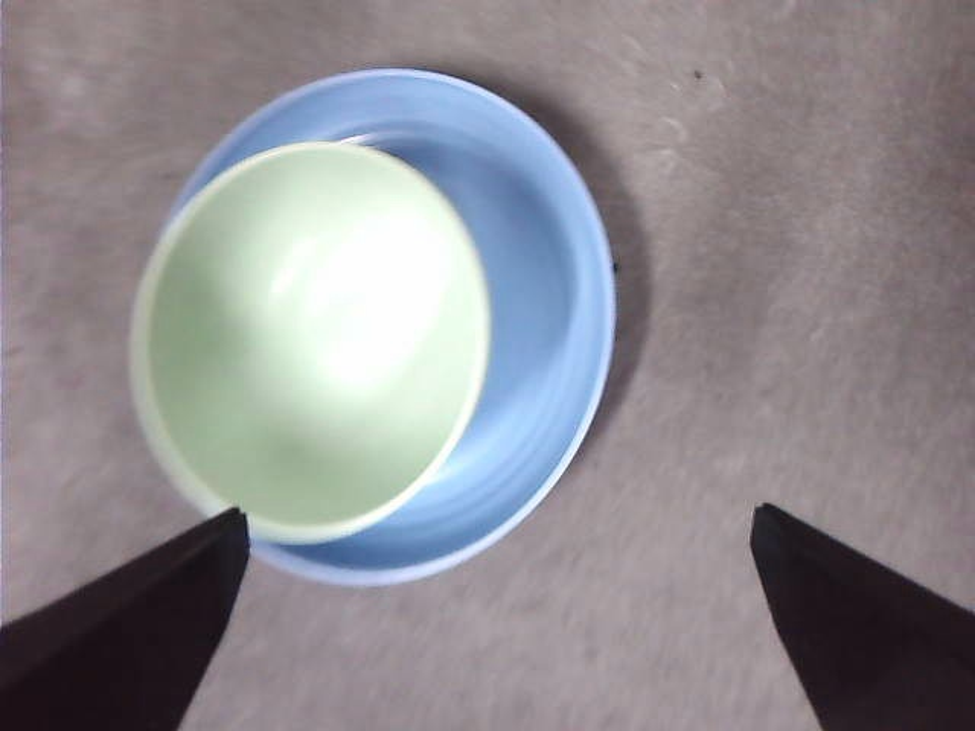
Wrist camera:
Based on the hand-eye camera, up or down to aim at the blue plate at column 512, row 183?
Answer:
up
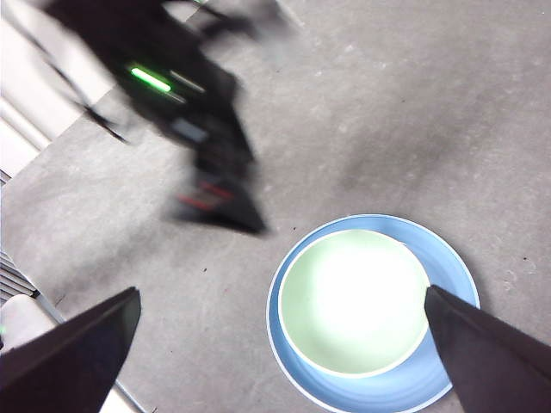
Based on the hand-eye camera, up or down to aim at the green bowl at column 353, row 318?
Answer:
down
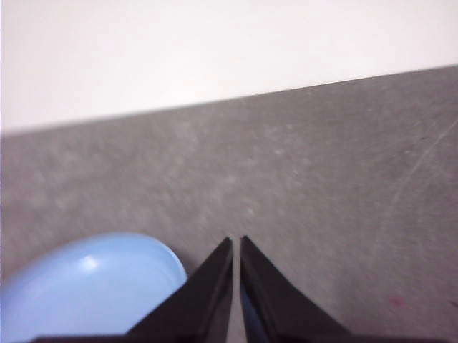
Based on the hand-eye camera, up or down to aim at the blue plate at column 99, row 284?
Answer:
down
